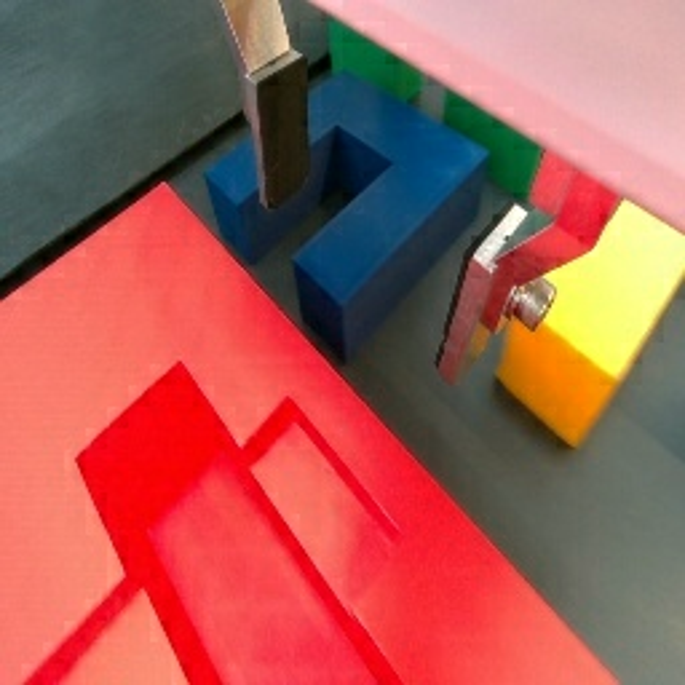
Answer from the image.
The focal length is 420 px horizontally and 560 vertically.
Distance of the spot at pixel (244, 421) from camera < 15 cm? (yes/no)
yes
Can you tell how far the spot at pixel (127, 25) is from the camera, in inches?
9.5 in
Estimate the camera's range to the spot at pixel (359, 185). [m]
0.228 m
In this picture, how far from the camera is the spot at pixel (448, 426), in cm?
16.9 cm
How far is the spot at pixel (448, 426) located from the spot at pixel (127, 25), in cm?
24.6 cm
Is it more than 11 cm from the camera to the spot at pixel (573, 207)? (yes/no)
no
